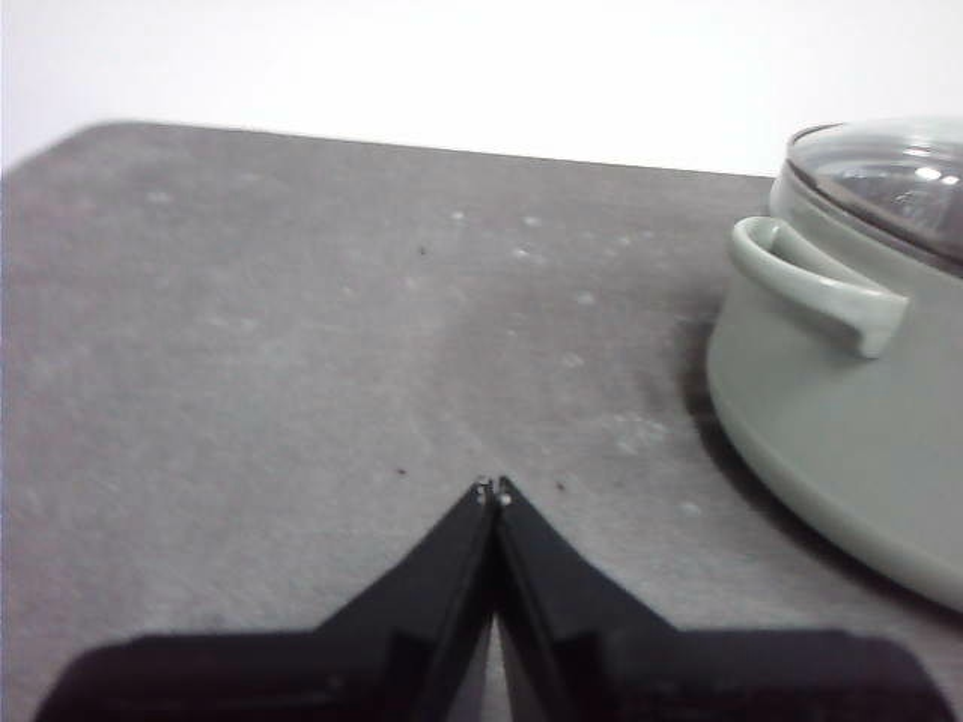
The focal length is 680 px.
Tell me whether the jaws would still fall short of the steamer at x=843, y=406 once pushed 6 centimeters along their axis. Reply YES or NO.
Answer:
YES
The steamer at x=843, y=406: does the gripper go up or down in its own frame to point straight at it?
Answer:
Down
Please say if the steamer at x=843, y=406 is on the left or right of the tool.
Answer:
Right
